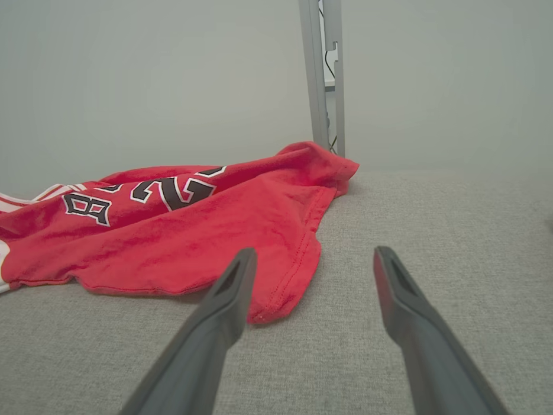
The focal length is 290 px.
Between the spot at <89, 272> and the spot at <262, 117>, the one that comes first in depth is the spot at <89, 272>.
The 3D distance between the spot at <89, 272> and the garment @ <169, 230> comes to 7 cm.
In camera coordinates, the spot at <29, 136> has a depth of 78 cm.
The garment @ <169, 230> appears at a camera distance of 26 cm.
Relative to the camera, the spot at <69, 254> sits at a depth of 26 cm.
